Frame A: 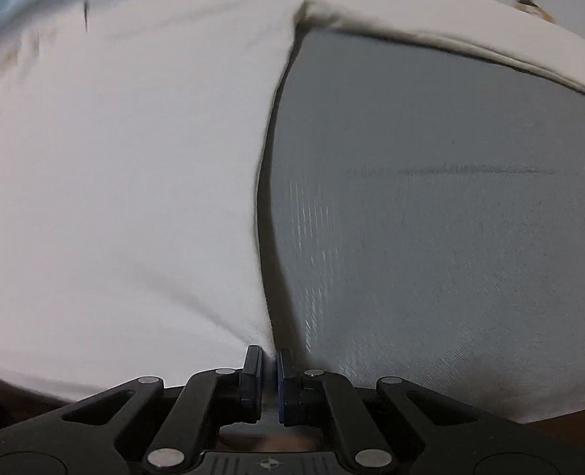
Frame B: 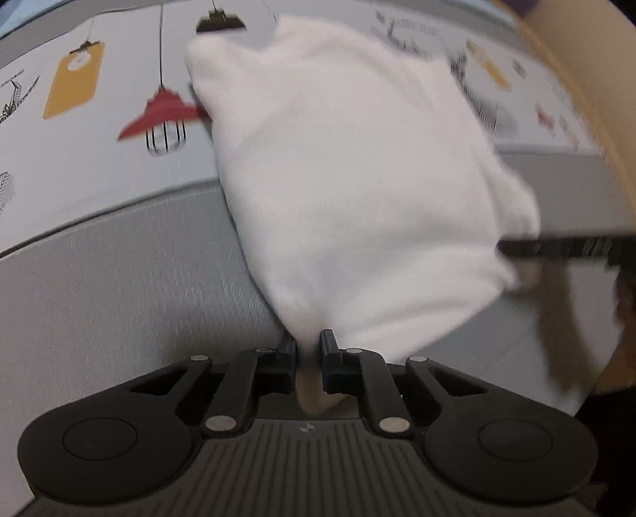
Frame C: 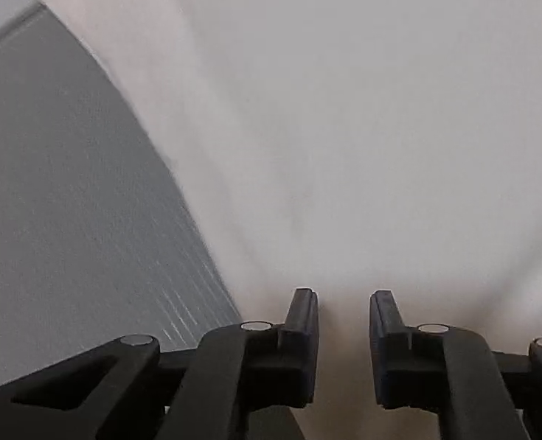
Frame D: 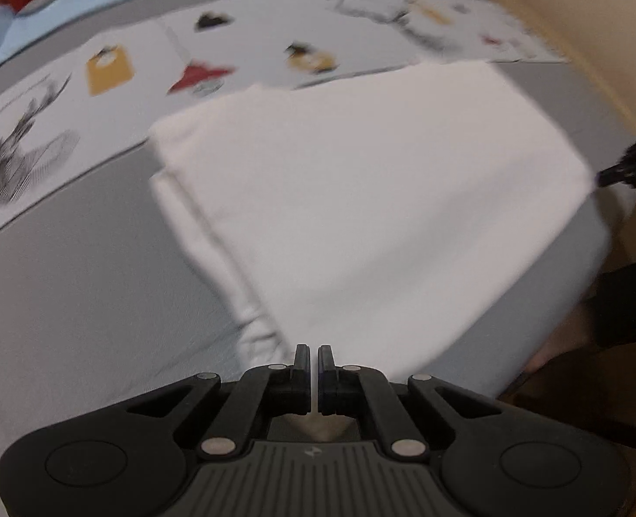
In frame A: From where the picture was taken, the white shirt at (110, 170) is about 29 centimeters away.
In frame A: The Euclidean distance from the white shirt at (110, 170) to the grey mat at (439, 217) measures 28 centimeters.
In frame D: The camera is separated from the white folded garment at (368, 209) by 26 centimeters.
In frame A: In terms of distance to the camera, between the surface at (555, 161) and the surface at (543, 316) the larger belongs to the surface at (555, 161).
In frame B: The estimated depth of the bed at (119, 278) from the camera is 16 centimeters.
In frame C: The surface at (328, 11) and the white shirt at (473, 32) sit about 7 centimeters from each other.
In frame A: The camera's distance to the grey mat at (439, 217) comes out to 24 centimeters.
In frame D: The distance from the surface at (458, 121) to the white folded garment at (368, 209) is 20 centimeters.
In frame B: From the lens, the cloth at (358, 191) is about 16 centimeters away.
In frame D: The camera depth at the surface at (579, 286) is 27 centimeters.
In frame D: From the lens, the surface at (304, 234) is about 24 centimeters away.
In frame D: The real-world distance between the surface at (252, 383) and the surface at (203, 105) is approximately 29 centimeters.
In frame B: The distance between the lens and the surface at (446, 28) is 39 centimeters.
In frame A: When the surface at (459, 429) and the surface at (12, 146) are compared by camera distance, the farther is the surface at (12, 146).
